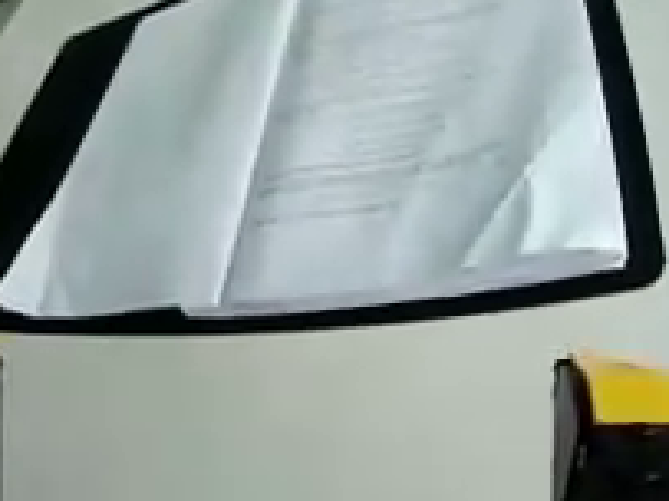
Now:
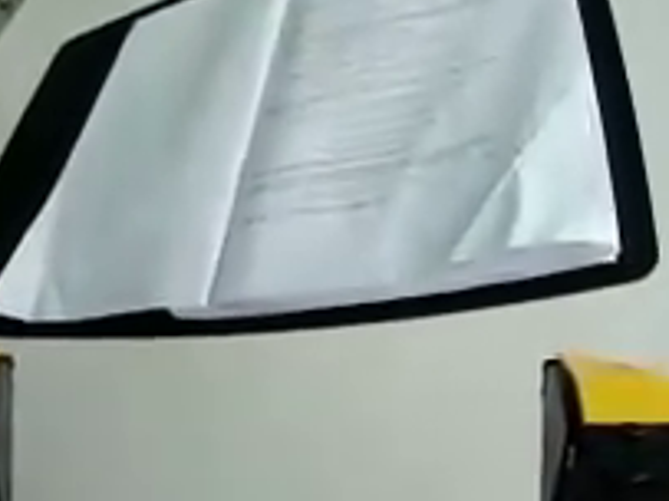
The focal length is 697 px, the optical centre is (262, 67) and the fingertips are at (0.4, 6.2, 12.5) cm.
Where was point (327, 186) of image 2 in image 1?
[339, 189]
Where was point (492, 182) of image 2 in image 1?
[504, 189]
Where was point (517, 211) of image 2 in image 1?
[529, 218]
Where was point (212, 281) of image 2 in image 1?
[224, 281]
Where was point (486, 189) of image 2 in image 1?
[497, 196]
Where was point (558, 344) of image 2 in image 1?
[568, 345]
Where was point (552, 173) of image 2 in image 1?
[562, 181]
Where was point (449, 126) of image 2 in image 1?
[460, 133]
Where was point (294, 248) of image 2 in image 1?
[306, 250]
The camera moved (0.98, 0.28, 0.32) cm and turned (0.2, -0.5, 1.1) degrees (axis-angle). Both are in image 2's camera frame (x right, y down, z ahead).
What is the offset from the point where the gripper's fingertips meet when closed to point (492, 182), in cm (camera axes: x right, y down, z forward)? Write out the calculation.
Match in image 1: (504, 189)
Lens distortion: too large to triangulate
Estimated depth ≈ 27.3 cm
Right of the camera ≈ 9.5 cm
Down from the camera ≈ 4.8 cm
Offset = (right, down, depth) − fingertips = (9.5, 4.8, 27.3) − (0.4, 6.2, 12.5) = (9.1, -1.4, 14.8) cm
Would the fingertips close on that exact spot? no
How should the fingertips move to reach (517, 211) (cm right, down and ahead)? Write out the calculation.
Match in image 1: (529, 218)
Lens distortion: too large to triangulate
Estimated depth ≈ 25.6 cm
Right of the camera ≈ 10.0 cm
Down from the camera ≈ 5.6 cm
Offset = (right, down, depth) − fingertips = (10.0, 5.6, 25.6) − (0.4, 6.2, 12.5) = (9.6, -0.6, 13.1) cm
Would the fingertips close on that exact spot? no
